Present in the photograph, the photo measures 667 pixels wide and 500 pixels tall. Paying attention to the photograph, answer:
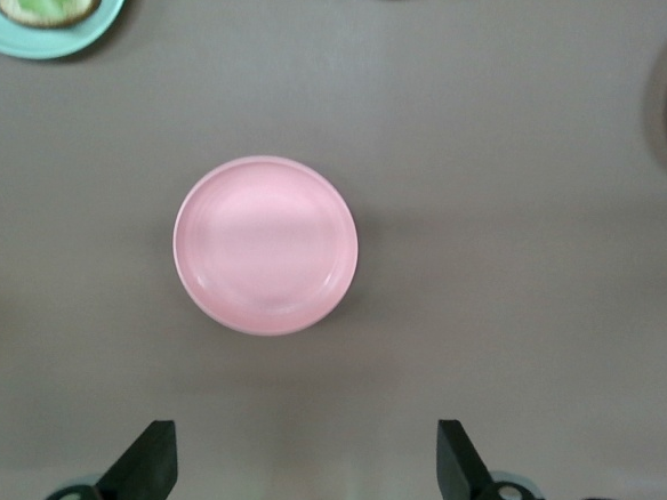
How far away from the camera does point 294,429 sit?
56.6 cm

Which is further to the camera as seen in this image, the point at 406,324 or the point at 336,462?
the point at 336,462

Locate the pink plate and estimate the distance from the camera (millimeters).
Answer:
(266, 244), 495 millimeters

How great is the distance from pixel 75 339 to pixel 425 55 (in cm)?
50.4

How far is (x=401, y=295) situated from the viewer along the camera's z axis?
523mm

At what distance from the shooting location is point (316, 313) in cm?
50.3

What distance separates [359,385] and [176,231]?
28.8 cm

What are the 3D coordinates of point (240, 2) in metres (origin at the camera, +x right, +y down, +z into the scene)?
(-0.090, -0.239, 0.433)

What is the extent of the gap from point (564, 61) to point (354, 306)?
0.347 meters

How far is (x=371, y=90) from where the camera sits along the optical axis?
0.461 m

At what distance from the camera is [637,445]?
0.602 meters

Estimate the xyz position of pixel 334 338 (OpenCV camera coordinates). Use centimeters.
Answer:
(0.1, 10.7, 53.4)

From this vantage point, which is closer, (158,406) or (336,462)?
(158,406)

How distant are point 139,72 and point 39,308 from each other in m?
0.290

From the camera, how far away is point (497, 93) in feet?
1.536

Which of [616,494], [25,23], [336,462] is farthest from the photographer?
[616,494]

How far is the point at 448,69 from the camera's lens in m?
0.459

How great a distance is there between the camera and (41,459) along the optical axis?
21.96 inches
